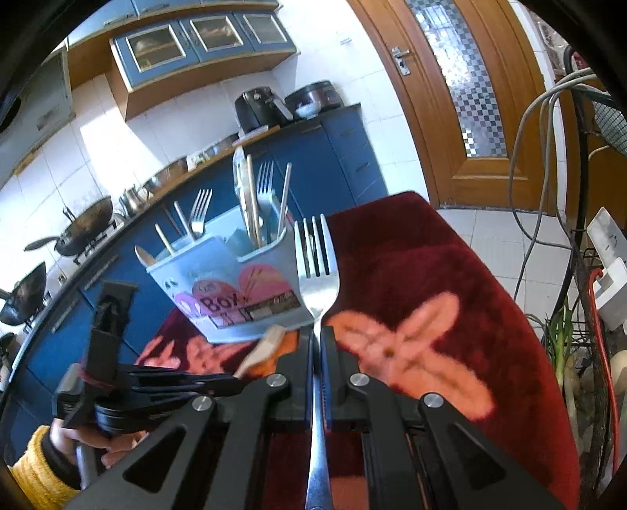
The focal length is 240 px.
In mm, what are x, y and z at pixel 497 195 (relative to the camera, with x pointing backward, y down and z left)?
(-1047, -448, -1067)

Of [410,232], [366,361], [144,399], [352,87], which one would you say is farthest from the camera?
[352,87]

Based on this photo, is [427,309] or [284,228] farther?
[284,228]

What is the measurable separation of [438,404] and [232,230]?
271 millimetres

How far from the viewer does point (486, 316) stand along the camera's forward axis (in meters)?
0.172

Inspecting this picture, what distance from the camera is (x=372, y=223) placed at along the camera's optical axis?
1.304 feet

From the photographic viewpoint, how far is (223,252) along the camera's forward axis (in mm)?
218

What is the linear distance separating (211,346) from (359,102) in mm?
1529

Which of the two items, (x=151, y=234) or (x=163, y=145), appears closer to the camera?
(x=151, y=234)

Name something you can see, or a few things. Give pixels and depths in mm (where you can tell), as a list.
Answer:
- metal fork (316,267): 152 mm
- wooden door (463,98): 826 mm
- white fork (263,349): 259 mm
- power strip (607,275)
- holder (231,290): 246 mm
- cloth (451,275): 233 mm

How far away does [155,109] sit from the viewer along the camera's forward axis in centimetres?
86.1

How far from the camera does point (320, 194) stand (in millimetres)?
1105

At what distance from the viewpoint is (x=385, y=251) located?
0.318 metres

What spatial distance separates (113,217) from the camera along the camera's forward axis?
0.846m

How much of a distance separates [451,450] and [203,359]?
31.3cm

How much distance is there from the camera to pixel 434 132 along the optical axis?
3.516 ft

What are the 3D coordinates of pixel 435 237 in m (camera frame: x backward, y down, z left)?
(-0.293, -0.047, -0.163)

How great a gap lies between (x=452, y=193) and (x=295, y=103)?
3.595 feet
